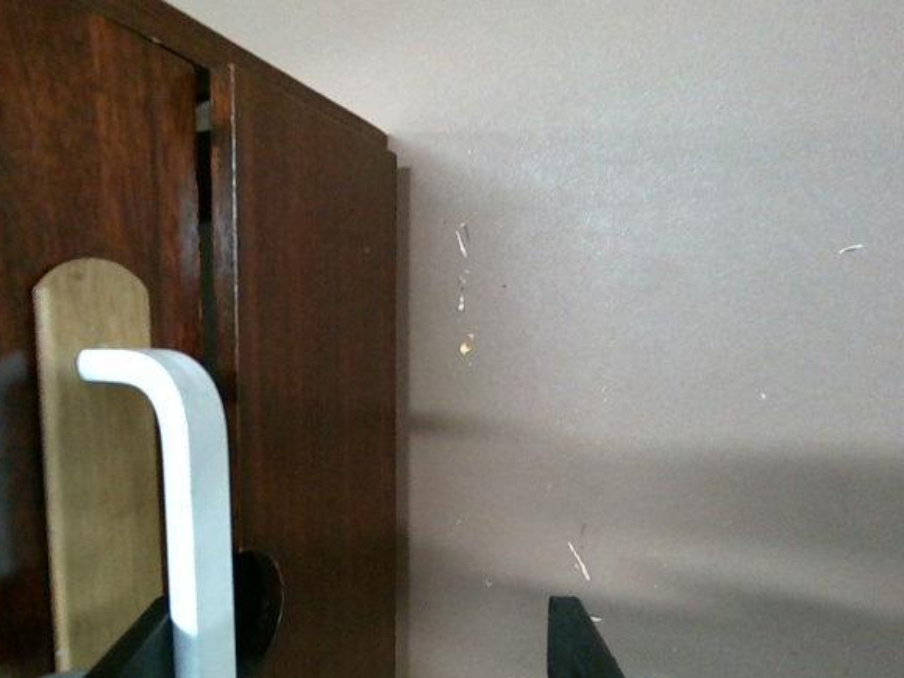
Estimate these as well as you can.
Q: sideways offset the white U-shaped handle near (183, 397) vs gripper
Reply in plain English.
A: Centering the tool tip on the white U-shaped handle near (183, 397) calls for a sideways translation of 3.9 centimetres left.
